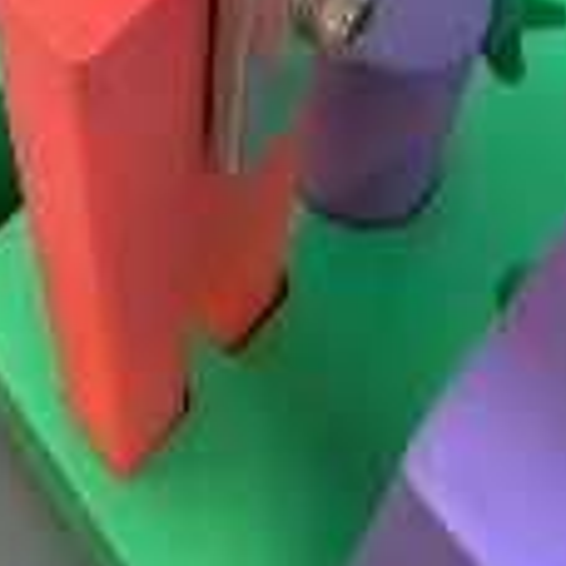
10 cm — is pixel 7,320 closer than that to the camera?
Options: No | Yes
No
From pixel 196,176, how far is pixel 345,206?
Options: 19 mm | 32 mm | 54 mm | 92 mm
92 mm
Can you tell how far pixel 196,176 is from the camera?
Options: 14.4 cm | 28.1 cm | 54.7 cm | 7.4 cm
14.4 cm
